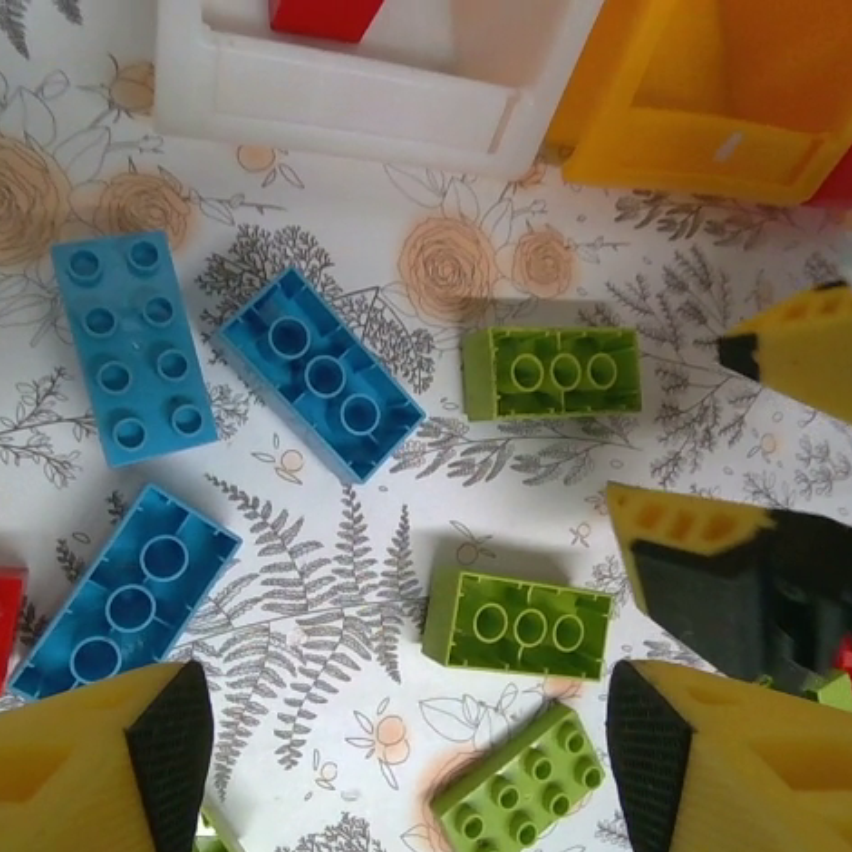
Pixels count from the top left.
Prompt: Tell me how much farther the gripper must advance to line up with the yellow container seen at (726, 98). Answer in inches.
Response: 11.0in.

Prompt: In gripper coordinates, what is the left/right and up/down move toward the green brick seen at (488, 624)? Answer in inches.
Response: Go 1.2in to the right and 3.6in down.

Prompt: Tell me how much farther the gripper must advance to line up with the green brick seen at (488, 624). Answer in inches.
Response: 4.7in.

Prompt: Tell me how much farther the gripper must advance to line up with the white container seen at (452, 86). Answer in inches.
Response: 6.6in.

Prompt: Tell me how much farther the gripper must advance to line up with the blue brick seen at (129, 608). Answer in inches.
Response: 3.4in.

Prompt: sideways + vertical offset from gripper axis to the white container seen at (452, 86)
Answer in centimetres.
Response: It's 1.5cm to the right and 7.4cm up.

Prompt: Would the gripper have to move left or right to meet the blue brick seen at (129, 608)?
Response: The blue brick seen at (129, 608)? left.

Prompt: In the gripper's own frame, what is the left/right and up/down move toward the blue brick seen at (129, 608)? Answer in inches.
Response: Move the gripper 3.0in to the left and 2.2in down.

